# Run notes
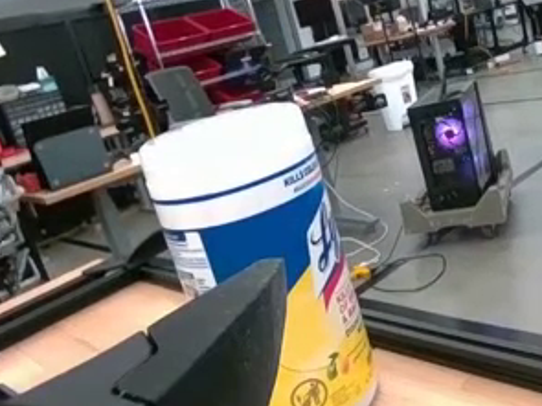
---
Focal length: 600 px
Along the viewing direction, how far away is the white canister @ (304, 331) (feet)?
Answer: ~1.2 ft
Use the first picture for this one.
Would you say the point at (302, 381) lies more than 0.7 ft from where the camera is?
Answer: yes
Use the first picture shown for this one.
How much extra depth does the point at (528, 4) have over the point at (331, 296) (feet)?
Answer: ~13.2 ft
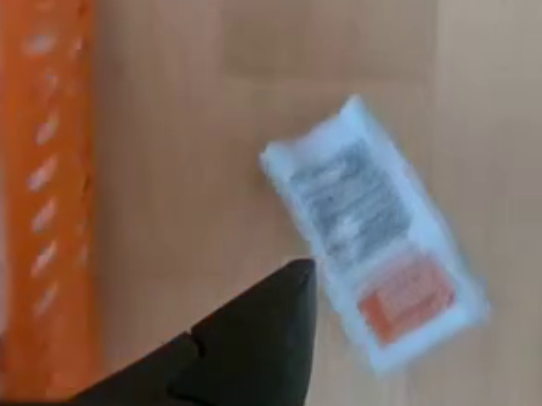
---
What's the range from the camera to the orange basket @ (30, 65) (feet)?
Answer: ~0.3 ft
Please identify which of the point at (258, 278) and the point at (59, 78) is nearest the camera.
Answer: the point at (59, 78)
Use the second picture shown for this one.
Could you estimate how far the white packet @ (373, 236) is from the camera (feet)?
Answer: ~0.5 ft
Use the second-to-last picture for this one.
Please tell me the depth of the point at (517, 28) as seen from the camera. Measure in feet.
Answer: ~15.2 ft
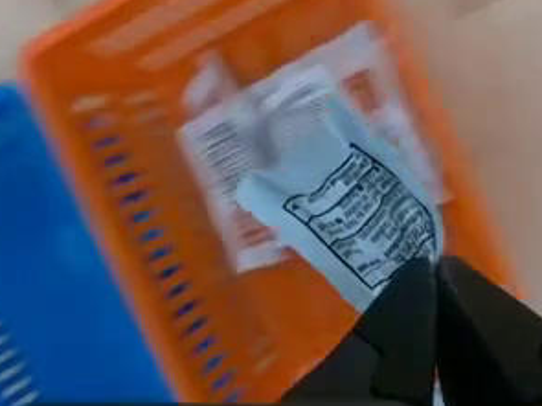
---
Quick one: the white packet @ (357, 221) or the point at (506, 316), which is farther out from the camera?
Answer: the white packet @ (357, 221)
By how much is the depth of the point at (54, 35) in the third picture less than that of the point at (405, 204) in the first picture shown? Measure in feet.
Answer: 8.4 ft
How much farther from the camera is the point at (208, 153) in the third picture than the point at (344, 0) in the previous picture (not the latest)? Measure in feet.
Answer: 0.3 ft
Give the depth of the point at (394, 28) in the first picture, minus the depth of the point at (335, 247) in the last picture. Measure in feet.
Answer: 14.2 ft
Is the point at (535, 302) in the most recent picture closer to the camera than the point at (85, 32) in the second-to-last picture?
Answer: no
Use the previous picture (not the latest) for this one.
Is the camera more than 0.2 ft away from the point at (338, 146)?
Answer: yes
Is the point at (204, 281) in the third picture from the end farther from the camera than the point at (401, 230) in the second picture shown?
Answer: yes
